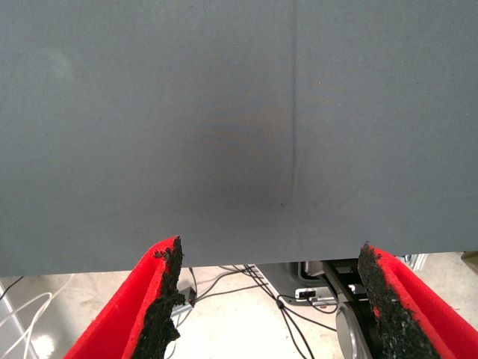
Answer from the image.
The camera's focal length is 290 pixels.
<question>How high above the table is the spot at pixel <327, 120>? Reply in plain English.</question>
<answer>Its height is 0.0 centimetres.</answer>
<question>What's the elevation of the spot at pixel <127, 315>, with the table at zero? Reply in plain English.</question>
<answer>It's 18.1 centimetres up.</answer>
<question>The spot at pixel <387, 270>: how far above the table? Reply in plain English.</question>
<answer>Its height is 16.9 centimetres.</answer>
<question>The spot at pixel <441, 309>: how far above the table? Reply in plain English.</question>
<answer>Its height is 18.4 centimetres.</answer>
